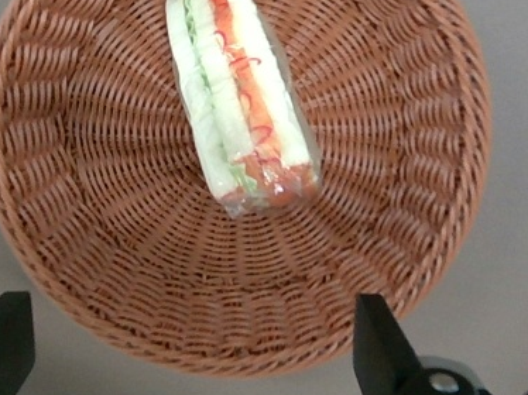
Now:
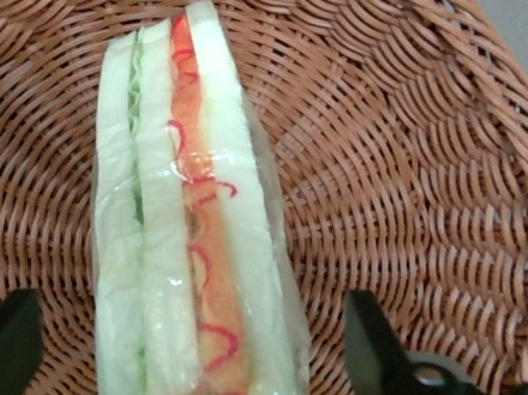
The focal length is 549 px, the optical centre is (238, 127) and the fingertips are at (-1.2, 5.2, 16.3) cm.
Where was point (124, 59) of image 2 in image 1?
[179, 4]
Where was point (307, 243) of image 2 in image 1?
[316, 111]
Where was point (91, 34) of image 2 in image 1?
out of view
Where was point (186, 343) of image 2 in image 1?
[243, 129]
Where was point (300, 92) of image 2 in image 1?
[297, 10]
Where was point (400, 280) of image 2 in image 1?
[385, 130]
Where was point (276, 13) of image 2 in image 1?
out of view
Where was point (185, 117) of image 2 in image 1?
[224, 27]
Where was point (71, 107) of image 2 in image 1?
[147, 44]
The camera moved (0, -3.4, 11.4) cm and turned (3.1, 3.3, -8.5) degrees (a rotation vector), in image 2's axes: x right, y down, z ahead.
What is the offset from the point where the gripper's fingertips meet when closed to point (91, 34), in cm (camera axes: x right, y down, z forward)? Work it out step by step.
Same point in image 1: out of view, so can't triangulate
Estimated depth ≈ 22.9 cm
Right of the camera = (x − centre x) × depth / focal length = (91 − 238) × 22.9 / 549 = -6.1 cm
Down from the camera = (y − centre y) × depth / focal length = (34 − 127) × 22.9 / 549 = -3.9 cm
From the fingertips = (right, down, depth) − fingertips = (-6.1, -3.9, 22.9) − (-1.2, 5.2, 16.3) = (-4.9, -9.1, 6.6) cm
Between the fingers? no
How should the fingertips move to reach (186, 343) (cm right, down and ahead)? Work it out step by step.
Same point in image 1: (243, 129)
Lens distortion: small
With the camera's turn undone = (243, 129) rotated by (-3.1, -3.3, 8.5) degrees = (209, 157)
Shift in y = 157 − 343 = -186 px
Pixels from centre = 157 − 127 = 30 px
Depth = (focal length × move down − pixels from centre × move ahead) / shift = (549 × (-3.4) − 30 × 11.4) / (-186) = (-1866.6 − 342) / (-186) = -2208.6 / (-186) = 11.9 cm
Right of the camera = (x − centre x) × depth / focal length = (186 − 238) × 11.9 / 549 = -1.1 cm
Down from the camera = (y − centre y) × depth / focal length = (343 − 127) × 11.9 / 549 = 4.7 cm
From the fingertips = (right, down, depth) − fingertips = (-1.1, 4.7, 11.9) − (-1.2, 5.2, 16.3) = (0.1, -0.5, -4.4) cm
Between the fingers? maybe
